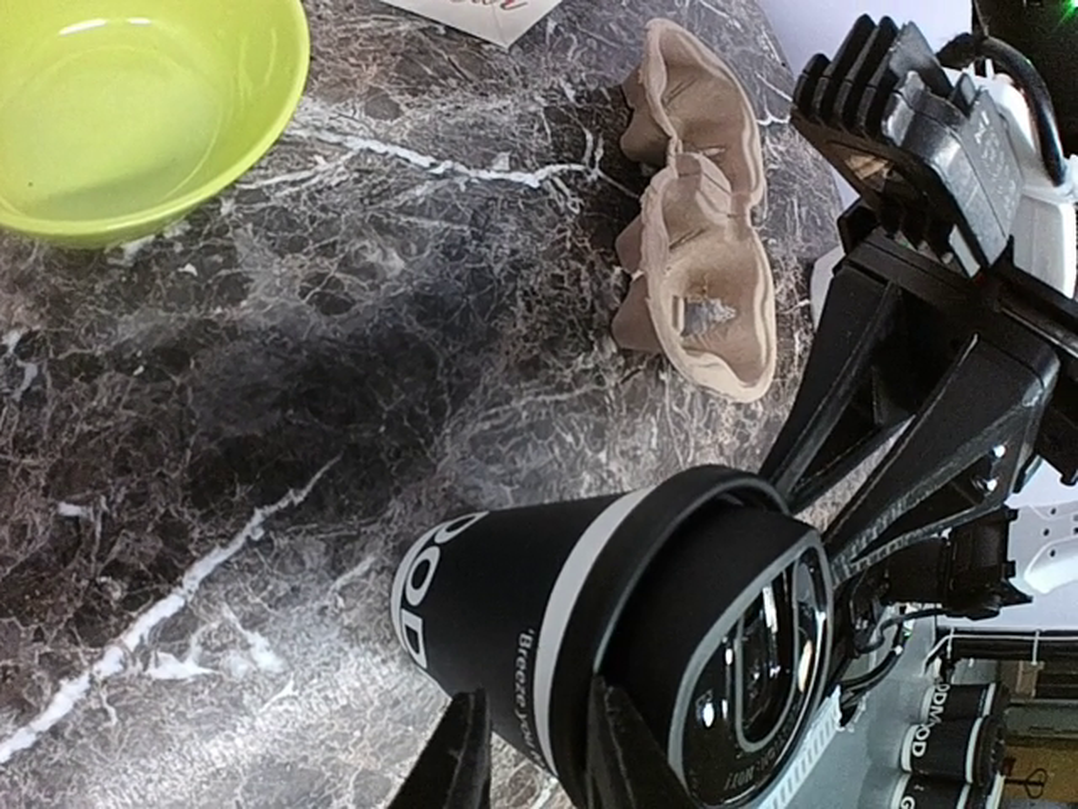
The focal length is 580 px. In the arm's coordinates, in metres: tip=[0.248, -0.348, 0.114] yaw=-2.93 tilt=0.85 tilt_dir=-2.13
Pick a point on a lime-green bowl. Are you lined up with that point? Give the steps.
Lime-green bowl: at (140, 105)
Going straight down, the gripper lands at: (338, 612)
Gap right in the image ≈ -0.083 m
Gap up in the image ≈ 0.156 m
Image right, in the arm's axes = (cos(yaw), sin(yaw)) = (cos(-2.93), sin(-2.93)) = (-0.978, -0.210)
Image up, in the arm's axes = (-sin(yaw), cos(yaw)) = (0.210, -0.978)
Move = gap right × image right + gap up × image up = -0.083 × (-0.978, -0.210) + 0.156 × (0.210, -0.978) = (0.114, -0.135) m
New position = tip + move = (0.248, -0.348) + (0.114, -0.135) = (0.362, -0.483) m
Length of the move = √(0.114² + (-0.135)²) = 0.177 m
Lined up (within 0.02 m)? 0.177 ≥ 0.02, so no
